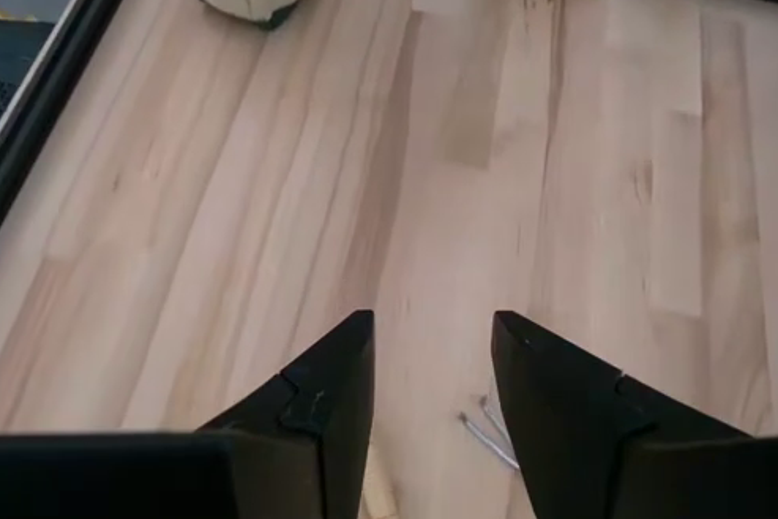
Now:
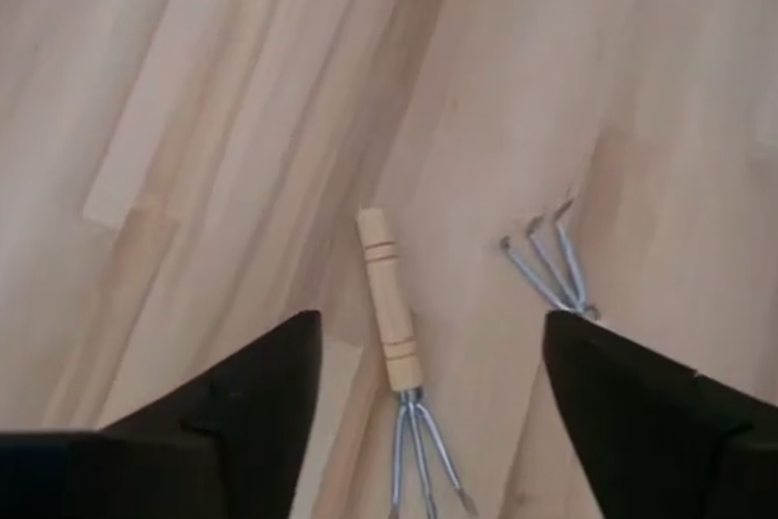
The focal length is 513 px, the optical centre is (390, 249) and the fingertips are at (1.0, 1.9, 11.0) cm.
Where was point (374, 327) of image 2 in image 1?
[365, 508]
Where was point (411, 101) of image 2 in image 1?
[377, 305]
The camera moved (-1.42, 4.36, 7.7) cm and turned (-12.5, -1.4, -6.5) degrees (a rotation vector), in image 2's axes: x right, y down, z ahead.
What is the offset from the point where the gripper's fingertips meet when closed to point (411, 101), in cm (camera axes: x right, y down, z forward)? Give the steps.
Same point in image 1: (377, 305)
Lens distortion: small
Corrected for the turn = (377, 305) rotated by (12.5, 1.4, 6.5) degrees = (390, 192)
Parallax in y = 192 - 101 = 91 px
Pixels from centre = 192 - 249 = -57 px
Depth = (focal length · move down - pixels from centre · move ahead) / parallax = (513 · 4.36 - (-57) · 7.7) / 91 = (2236.68 - (-438.9)) / 91 = 2675.58 / 91 = 29.4 cm
Right of the camera = (x - centre x) · depth / focal length = (411 - 390) · 29.4 / 513 = 1.2 cm
Down from the camera = (y - centre y) · depth / focal length = (101 - 249) · 29.4 / 513 = -8.5 cm
From the fingertips = (right, down, depth) - fingertips = (1.2, -8.5, 29.4) - (1.0, 1.9, 11.0) = (0.2, -10.4, 18.4) cm
Between the fingers? no
